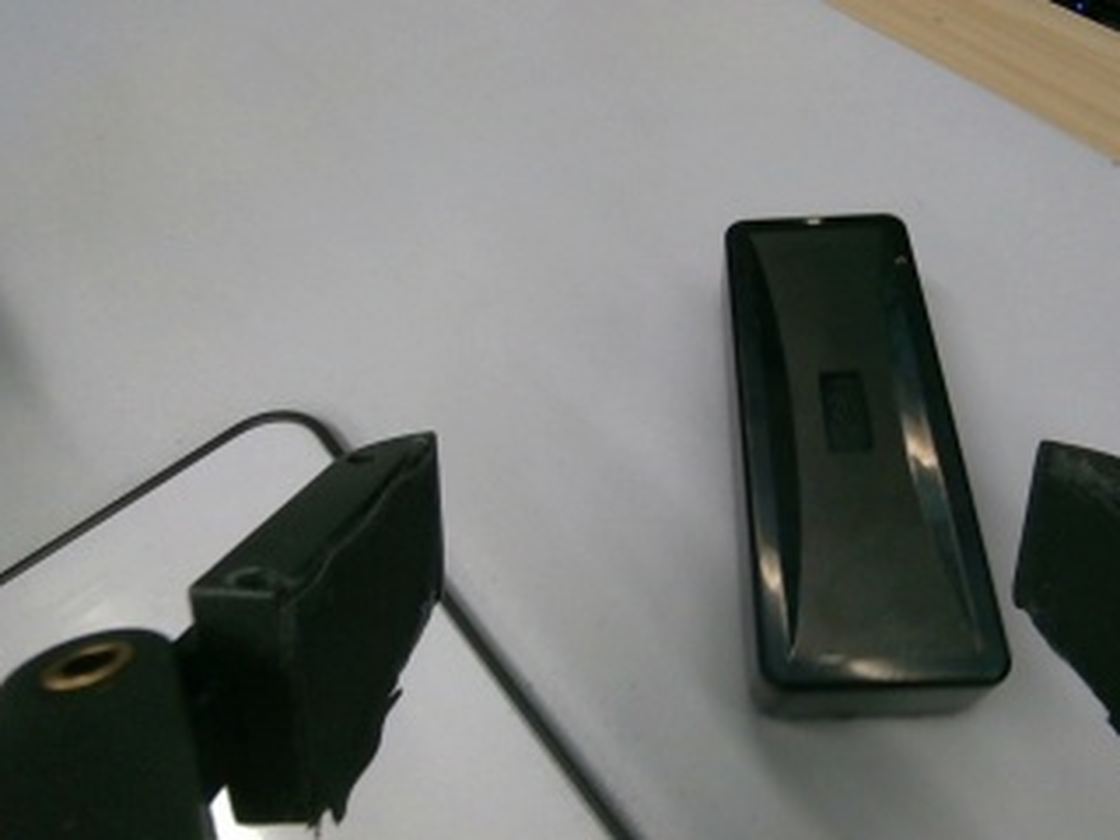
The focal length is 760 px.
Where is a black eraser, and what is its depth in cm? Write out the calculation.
Location: (859, 463)
Opposite edges: (744, 478), (953, 434)
Size in the image = sqrt((953 - 744)**2 + (478 - 434)**2) = 214 px
Physical size ~ 4.8 cm
Distance = focal length * physical size / size in the image = 760 * 4.8 / 214 = 17.0 cm
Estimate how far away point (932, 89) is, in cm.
26.8
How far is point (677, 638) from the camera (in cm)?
17.8
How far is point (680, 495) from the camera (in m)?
0.196
